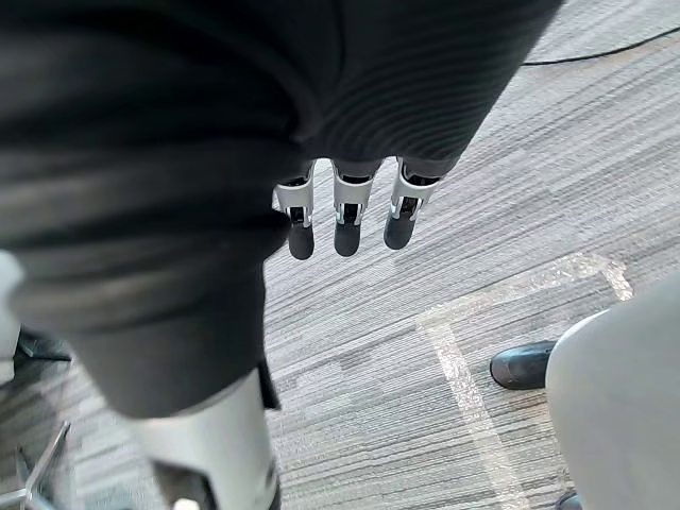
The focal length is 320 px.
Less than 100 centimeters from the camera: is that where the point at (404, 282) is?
yes
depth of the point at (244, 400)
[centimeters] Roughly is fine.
I'd say 6 centimeters.
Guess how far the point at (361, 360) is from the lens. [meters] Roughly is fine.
The point at (361, 360) sits about 0.63 meters away.
